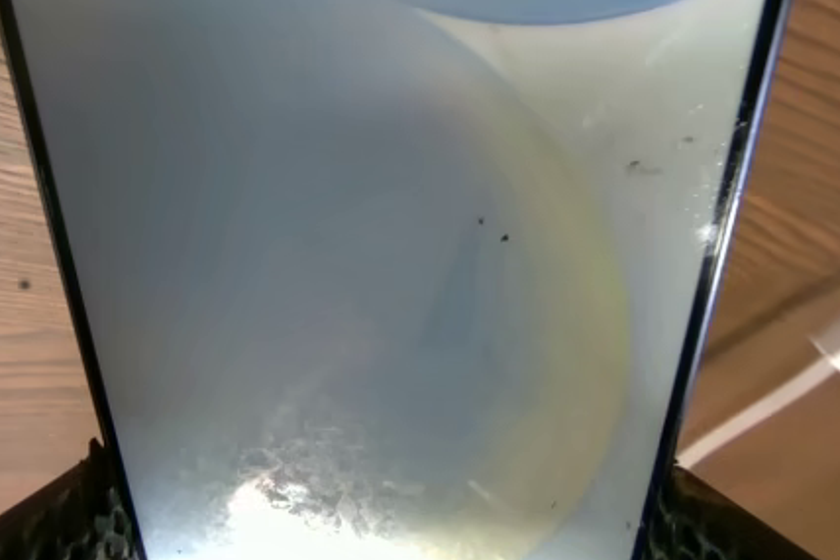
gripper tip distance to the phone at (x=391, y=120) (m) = 0.057
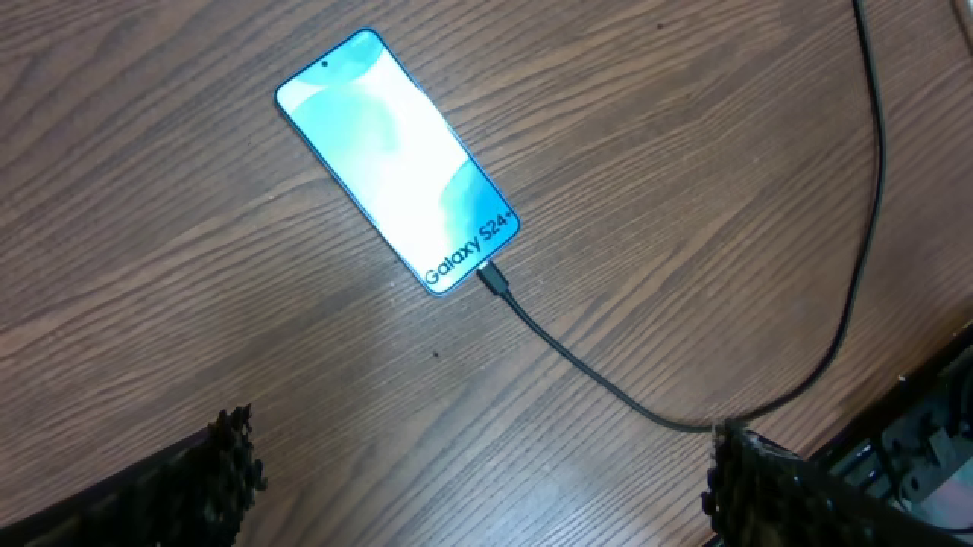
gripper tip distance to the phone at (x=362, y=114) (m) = 0.253
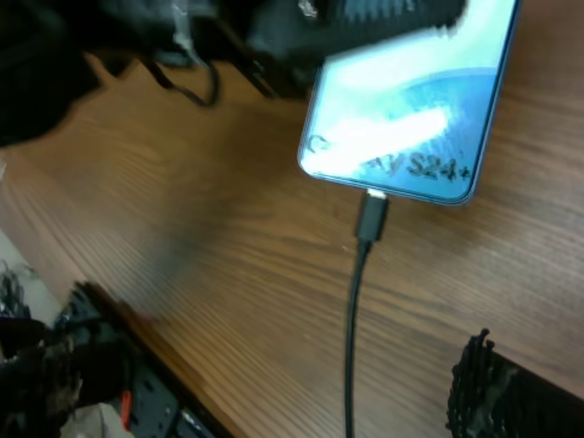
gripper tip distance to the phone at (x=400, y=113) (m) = 0.124
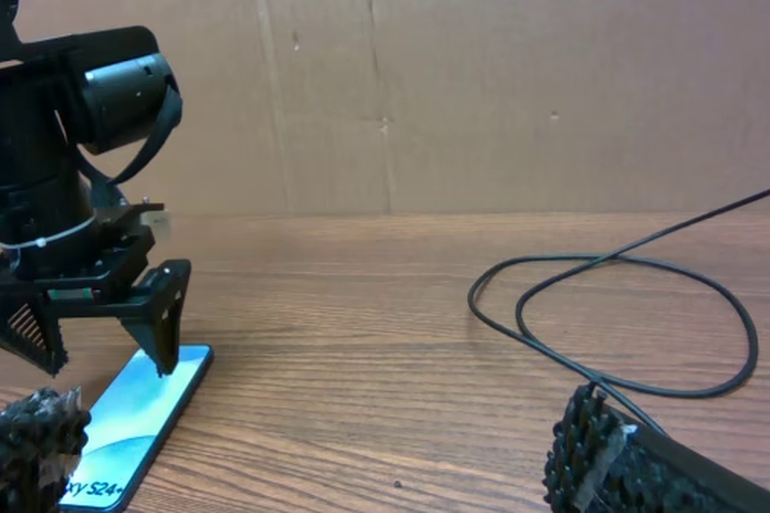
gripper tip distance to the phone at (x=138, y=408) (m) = 0.328
